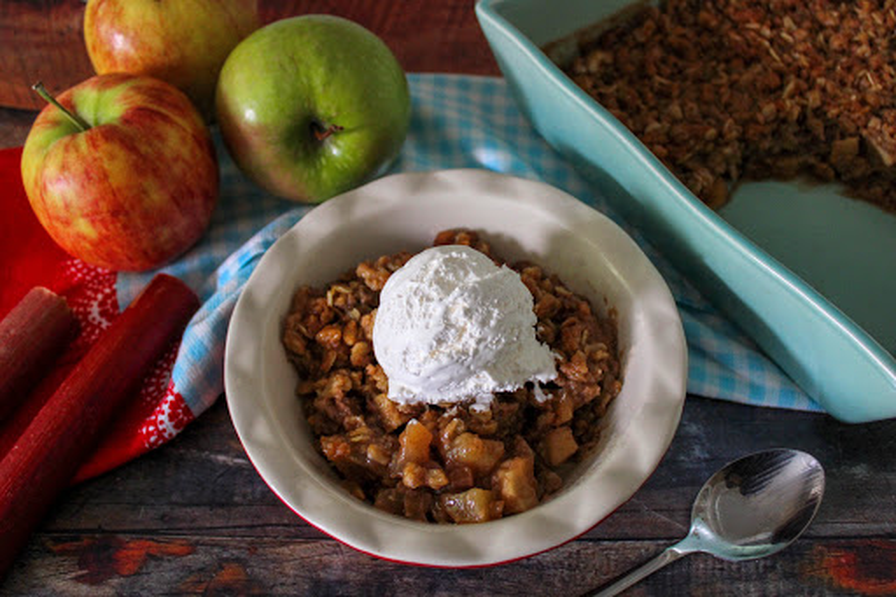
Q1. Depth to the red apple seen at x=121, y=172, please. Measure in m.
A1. 0.48 metres

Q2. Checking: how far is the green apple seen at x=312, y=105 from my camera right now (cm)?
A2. 49 centimetres

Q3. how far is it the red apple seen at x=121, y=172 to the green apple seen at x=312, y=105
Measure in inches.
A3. 3 inches

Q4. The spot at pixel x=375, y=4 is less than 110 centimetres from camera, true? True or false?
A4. true

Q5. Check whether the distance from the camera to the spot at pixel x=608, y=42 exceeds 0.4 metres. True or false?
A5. true

